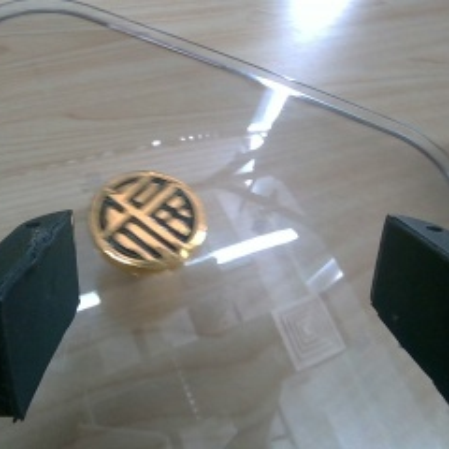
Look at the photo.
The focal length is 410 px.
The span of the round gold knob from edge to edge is 32 millimeters.
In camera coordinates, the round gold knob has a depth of 116 millimeters.
